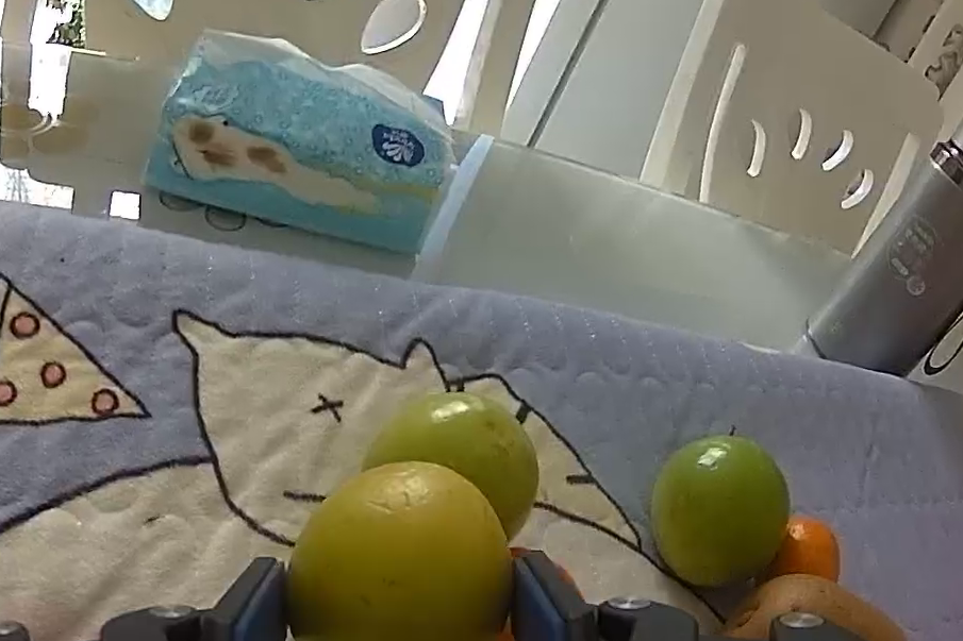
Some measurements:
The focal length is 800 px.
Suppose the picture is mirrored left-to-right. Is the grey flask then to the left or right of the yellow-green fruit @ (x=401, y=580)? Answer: left
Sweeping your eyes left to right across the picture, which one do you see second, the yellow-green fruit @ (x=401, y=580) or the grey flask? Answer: the grey flask
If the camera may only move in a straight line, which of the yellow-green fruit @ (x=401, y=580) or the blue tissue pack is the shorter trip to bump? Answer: the yellow-green fruit
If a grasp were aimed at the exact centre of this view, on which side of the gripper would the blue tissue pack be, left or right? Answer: left
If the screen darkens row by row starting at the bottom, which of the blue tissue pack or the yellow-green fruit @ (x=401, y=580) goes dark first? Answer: the yellow-green fruit
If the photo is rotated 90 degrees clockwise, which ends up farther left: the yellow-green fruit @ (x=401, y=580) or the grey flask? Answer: the yellow-green fruit
